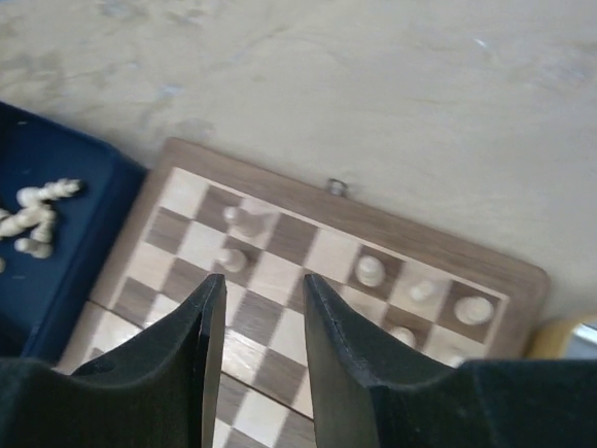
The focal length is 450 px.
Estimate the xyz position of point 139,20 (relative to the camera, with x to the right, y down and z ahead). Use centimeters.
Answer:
(-15.2, -19.4, 42.0)

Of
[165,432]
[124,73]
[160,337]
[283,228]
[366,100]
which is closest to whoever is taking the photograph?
[165,432]

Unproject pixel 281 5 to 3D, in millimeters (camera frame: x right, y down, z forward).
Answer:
(-15, -189, 391)

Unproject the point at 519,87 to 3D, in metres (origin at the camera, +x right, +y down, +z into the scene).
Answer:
(0.159, -0.098, 0.334)

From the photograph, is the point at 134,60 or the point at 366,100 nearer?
the point at 366,100

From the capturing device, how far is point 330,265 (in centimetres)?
30.5

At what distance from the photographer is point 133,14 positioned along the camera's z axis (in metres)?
0.423

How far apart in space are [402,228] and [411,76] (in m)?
0.127

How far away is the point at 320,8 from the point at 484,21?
129 mm

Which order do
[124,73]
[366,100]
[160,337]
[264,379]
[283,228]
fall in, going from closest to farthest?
[160,337] < [264,379] < [283,228] < [366,100] < [124,73]

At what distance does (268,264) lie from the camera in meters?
0.314

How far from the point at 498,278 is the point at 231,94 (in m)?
0.251

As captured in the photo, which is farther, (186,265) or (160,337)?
(186,265)

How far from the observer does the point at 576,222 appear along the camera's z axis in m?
0.306

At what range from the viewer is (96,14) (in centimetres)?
43.3

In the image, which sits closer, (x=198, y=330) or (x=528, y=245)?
(x=198, y=330)

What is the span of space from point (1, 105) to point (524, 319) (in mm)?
443

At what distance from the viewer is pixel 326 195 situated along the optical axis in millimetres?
318

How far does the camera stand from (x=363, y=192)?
338 mm

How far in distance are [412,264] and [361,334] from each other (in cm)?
21.1

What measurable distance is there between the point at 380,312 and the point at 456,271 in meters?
0.054

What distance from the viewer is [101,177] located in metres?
0.385

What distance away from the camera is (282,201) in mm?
323
